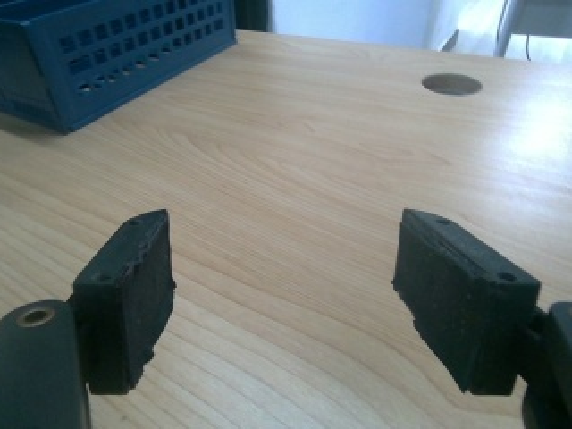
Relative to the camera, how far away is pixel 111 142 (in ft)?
1.000

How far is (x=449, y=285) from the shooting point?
0.080 meters

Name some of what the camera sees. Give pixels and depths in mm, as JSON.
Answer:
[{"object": "rack", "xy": [79, 54], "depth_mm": 307}]

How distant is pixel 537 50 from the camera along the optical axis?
172.3 cm

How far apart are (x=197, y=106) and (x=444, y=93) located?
0.715 ft

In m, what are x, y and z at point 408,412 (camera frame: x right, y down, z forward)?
(0.044, 0.072, 0.145)

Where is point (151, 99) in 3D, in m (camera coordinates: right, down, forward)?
(-0.132, -0.112, 0.367)

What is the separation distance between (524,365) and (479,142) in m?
0.249

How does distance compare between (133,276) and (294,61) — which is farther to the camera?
(294,61)

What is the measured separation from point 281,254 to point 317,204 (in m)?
0.047

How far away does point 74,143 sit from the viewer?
0.995 ft

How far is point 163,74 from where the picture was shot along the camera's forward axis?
399mm

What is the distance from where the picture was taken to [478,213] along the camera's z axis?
22.8 centimetres

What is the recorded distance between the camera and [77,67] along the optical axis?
0.308m

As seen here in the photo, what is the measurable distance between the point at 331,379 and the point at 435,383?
39 millimetres

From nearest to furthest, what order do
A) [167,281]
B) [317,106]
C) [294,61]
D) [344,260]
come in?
[167,281] < [344,260] < [317,106] < [294,61]

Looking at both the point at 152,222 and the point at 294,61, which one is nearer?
the point at 152,222

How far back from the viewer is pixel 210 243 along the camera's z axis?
0.696ft
